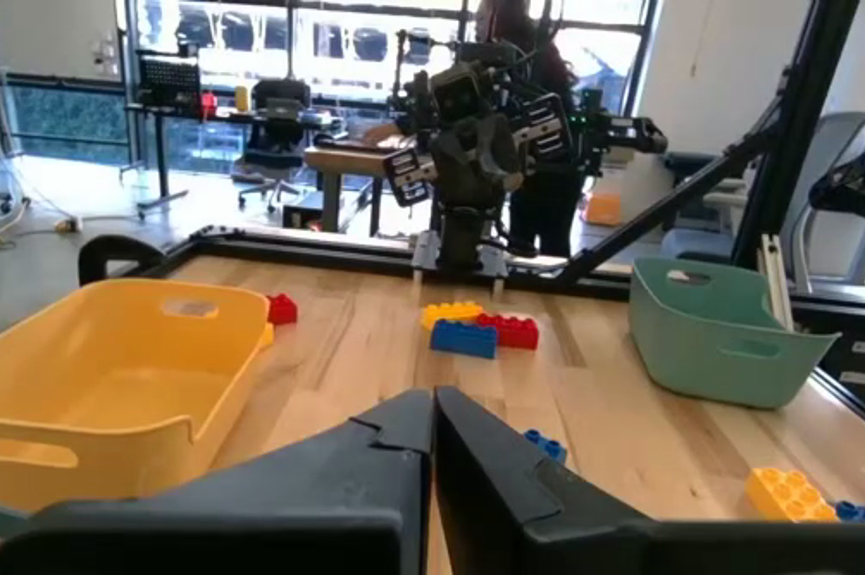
Looking at this photo, which direction (right or left) should the gripper shift to avoid the orange bin at column 83, row 410?
Answer: Right.
Moving the yellow block at column 783, row 496 horizontally to reach the orange bin at column 83, row 410: right or left?
Answer: Left.
